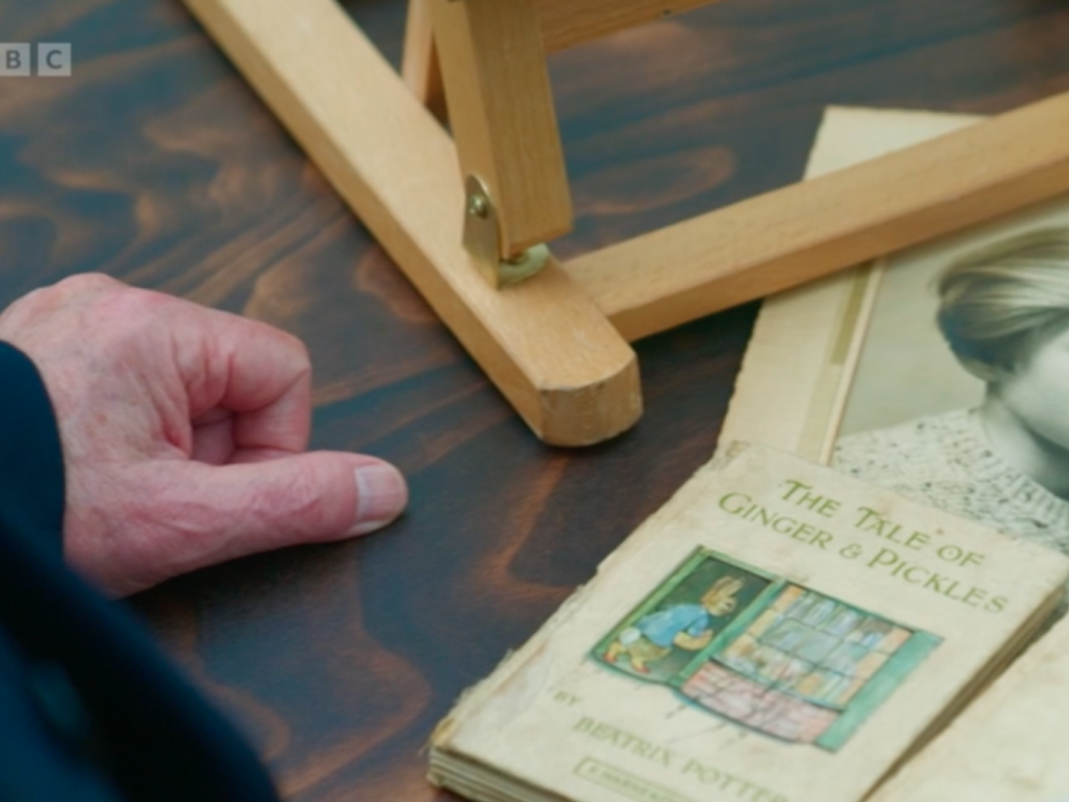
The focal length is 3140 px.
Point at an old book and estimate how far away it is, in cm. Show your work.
Pixel: (744, 668)
Endpoints: (470, 796), (1047, 552)
Apparent size = √((1047 − 470)² + (796 − 552)²) = 626 px
Real size ≈ 17.3 cm
Depth = focal length × real size / apparent size = 3140 × 17.3 / 626 = 86.8 cm
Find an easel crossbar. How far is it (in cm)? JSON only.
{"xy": [916, 191], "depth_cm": 101.8}
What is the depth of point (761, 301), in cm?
101.0
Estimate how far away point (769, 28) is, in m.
1.136
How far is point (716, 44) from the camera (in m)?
1.132
